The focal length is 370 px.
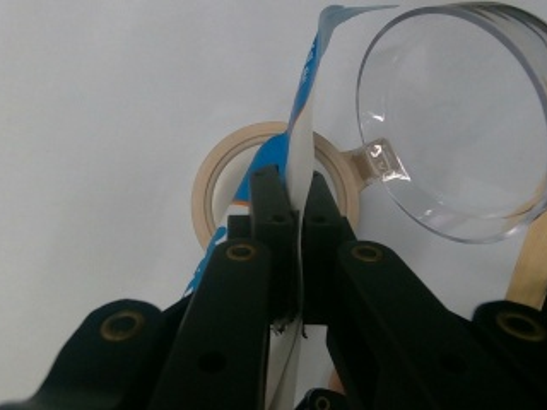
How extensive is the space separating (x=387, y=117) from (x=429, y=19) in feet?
0.132

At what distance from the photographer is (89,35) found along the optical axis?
0.264 metres

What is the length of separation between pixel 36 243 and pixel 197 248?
0.374ft

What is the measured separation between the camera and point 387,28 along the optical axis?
0.400ft

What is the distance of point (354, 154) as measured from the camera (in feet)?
0.591

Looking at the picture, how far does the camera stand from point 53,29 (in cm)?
26.2

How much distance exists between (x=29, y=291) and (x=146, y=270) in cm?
8.3

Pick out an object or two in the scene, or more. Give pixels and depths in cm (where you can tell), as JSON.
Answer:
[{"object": "packet", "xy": [305, 110]}, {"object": "beige tape roll", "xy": [207, 183], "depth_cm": 17.3}, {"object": "clear cup", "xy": [476, 120]}]

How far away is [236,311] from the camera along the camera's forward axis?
6.1 centimetres

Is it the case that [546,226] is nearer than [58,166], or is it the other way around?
[58,166]

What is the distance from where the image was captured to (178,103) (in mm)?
266

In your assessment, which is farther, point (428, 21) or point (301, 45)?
point (301, 45)

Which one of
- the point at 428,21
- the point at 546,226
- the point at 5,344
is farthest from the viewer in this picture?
the point at 546,226

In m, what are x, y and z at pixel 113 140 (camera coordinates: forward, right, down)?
(0.261, -0.115, -0.046)

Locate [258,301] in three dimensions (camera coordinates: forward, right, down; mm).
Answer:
(64, -3, 17)

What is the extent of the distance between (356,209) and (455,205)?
4.4cm

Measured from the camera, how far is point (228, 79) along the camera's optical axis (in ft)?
0.884

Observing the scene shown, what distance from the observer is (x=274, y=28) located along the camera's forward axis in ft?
0.898
